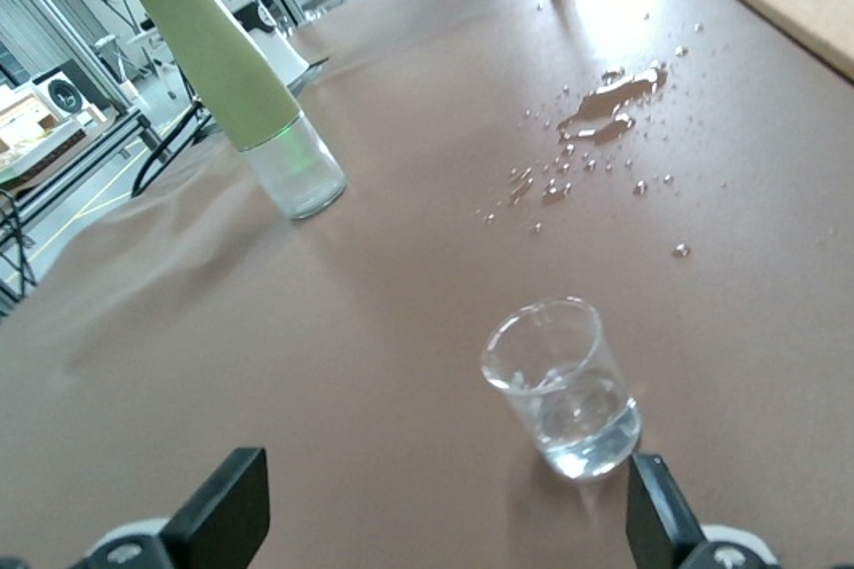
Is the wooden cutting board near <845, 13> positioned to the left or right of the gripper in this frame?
right
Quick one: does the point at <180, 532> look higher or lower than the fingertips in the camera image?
lower
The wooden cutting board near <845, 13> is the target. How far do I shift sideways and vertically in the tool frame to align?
256 millimetres right, then 185 millimetres up
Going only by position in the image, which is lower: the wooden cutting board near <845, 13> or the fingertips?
the fingertips
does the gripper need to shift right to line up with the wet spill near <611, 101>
yes
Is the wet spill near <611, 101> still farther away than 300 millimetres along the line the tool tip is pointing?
yes
